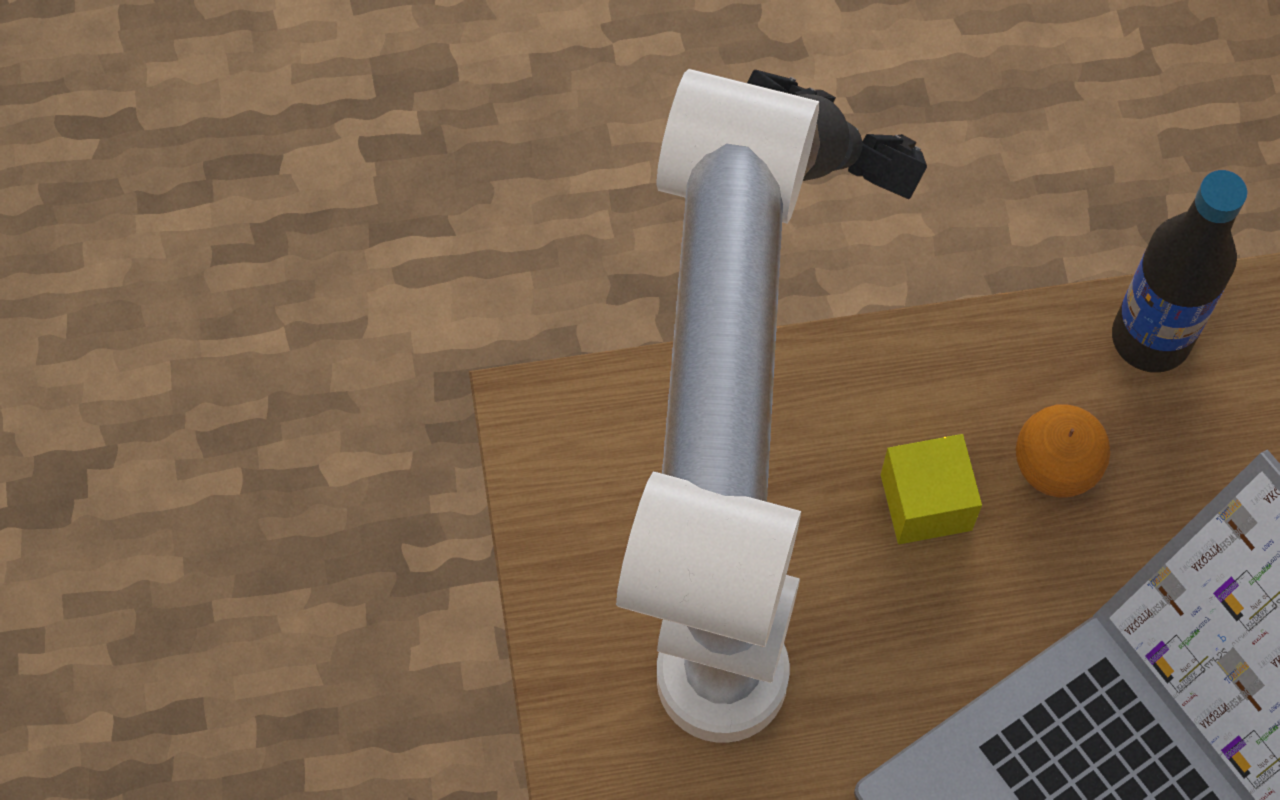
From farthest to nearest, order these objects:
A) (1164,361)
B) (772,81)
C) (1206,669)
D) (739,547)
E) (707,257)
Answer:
(1164,361) → (1206,669) → (772,81) → (707,257) → (739,547)

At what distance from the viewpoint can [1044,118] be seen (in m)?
2.65

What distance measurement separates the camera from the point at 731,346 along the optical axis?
3.875 feet

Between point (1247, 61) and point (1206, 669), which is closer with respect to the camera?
point (1206, 669)

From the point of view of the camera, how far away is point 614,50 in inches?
105.82

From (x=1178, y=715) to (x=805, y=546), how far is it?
0.924ft

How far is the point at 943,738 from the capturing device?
5.213 feet

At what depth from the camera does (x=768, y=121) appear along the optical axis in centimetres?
125.9

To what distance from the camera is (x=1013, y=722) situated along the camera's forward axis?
1592 mm

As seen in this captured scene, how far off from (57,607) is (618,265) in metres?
0.71

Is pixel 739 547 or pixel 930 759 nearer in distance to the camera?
pixel 739 547

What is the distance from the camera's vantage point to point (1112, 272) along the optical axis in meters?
2.58

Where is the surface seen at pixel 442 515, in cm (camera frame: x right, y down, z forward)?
(-21.0, 12.3, 247.3)

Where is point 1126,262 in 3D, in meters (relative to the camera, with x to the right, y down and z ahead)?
(0.540, -0.153, 2.583)

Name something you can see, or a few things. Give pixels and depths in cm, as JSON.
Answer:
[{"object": "bottle", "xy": [1180, 278], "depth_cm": 157.0}]

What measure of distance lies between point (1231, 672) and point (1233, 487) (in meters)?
0.13

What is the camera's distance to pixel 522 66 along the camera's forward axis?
105.53 inches

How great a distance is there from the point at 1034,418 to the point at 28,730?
1.22 meters
